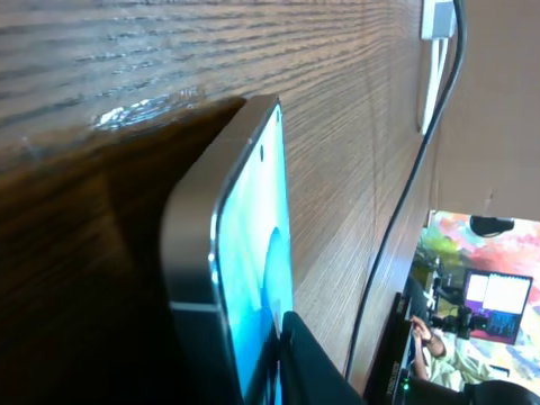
| the phone vertical displacement from gripper boresight, wrist camera (cm; positive means down) | -4.8 |
| the phone offset from gripper (L/R) (cm; count right as positive) | -0.2 |
